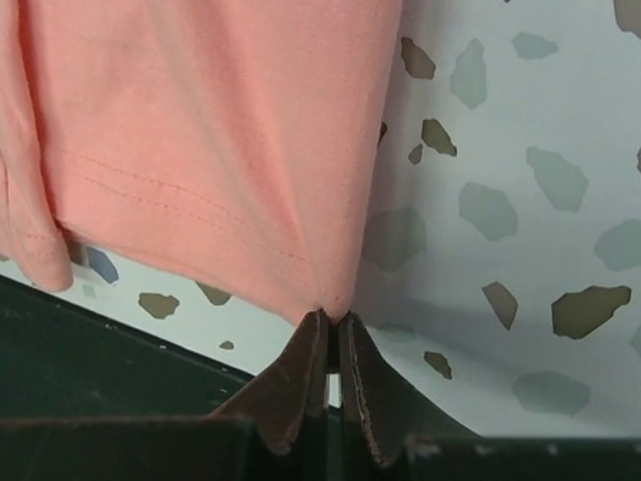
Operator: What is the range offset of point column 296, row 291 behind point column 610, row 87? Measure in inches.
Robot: 1.6 in
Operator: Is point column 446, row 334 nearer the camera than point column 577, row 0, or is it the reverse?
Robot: point column 577, row 0
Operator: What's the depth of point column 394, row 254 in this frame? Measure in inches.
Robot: 5.8 in
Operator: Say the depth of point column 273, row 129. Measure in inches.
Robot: 5.3 in
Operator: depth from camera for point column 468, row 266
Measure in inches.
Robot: 5.5 in
